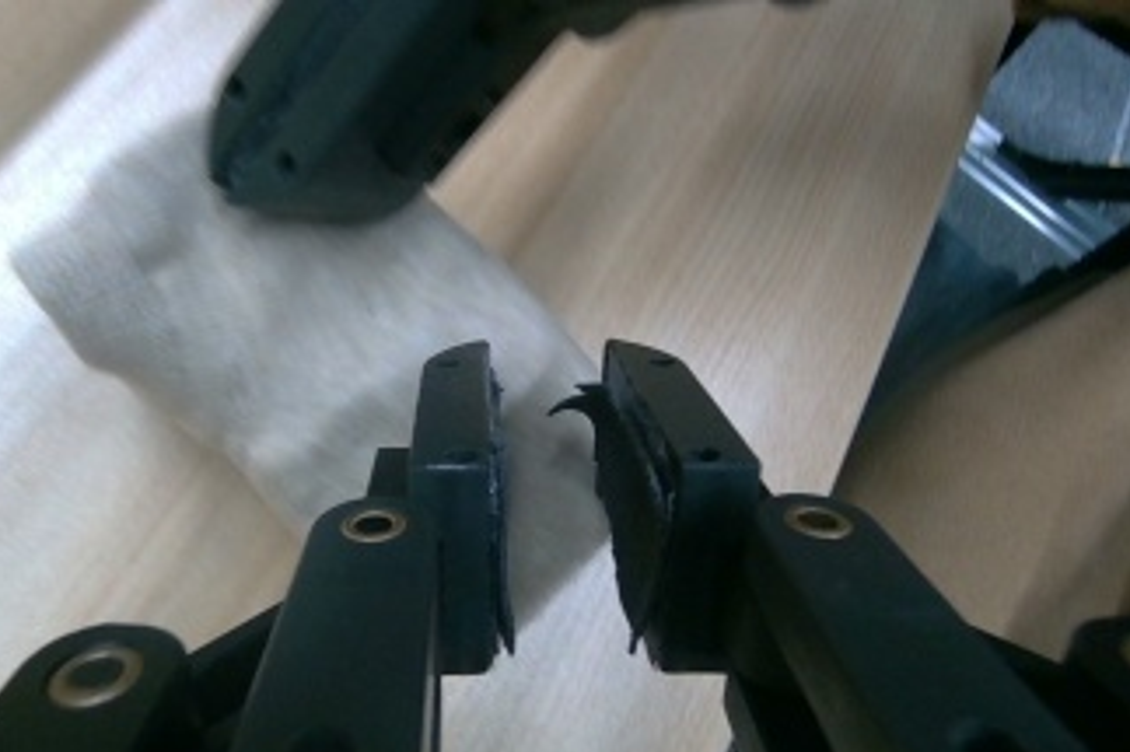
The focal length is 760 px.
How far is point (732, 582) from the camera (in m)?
0.070
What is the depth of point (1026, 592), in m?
0.176
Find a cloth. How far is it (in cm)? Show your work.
Position in the image: (267, 323)
Endpoints: (249, 473), (454, 220)
Size in the image = sqrt((454 - 249)**2 + (473 - 220)**2) = 326 px
Physical size ~ 4.3 cm
Distance from the camera = focal length * physical size / size in the image = 760 * 4.3 / 326 = 10.0 cm
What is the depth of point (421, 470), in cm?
6.6
